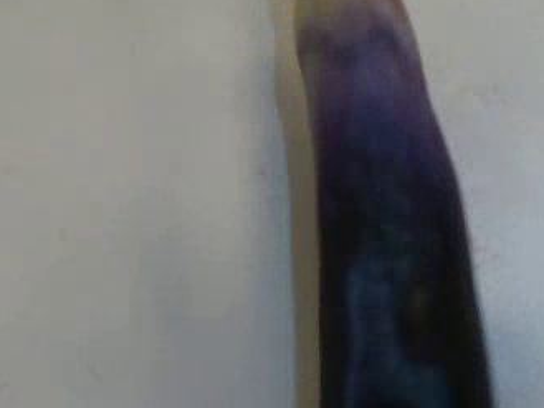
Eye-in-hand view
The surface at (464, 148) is 0.0 centimeters above the table.
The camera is 24.0 centimeters above the table.
